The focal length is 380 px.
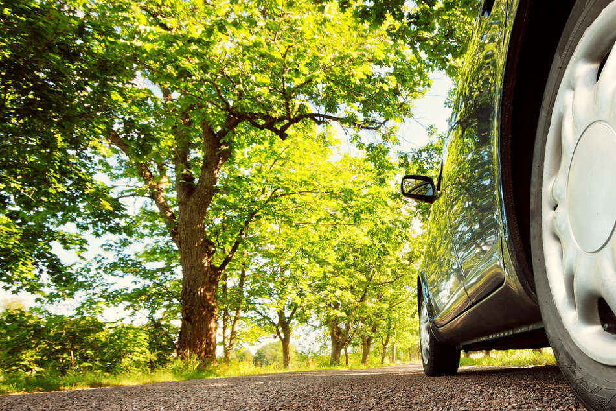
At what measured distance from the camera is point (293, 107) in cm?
992

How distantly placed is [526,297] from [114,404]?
2.76m

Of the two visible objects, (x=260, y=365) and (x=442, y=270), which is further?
(x=260, y=365)

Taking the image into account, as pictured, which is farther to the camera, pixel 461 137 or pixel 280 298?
pixel 280 298

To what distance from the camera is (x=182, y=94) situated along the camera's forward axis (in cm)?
828

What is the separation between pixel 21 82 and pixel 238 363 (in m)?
8.88

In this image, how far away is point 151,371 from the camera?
8953 mm

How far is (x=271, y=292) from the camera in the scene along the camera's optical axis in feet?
56.9

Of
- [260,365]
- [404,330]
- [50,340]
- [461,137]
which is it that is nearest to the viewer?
[461,137]

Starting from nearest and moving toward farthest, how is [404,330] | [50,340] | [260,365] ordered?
[50,340]
[260,365]
[404,330]

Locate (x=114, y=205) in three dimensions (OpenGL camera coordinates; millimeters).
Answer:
(-4536, -8, -8805)

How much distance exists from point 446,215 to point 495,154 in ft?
2.94

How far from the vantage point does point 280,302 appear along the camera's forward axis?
16.3m

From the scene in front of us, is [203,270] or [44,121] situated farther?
[203,270]

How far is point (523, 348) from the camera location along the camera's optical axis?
2502 mm

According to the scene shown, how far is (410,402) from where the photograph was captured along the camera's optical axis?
6.93 feet

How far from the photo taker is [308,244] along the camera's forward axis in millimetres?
16188

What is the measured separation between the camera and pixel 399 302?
29172 mm

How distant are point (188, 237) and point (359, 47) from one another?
6466 mm

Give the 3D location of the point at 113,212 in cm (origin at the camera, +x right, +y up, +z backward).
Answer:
(-453, -16, -877)

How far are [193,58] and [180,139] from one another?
178cm

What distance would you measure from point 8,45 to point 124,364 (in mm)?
8378

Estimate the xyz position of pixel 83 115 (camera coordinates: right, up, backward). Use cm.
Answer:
(-258, 104, -432)
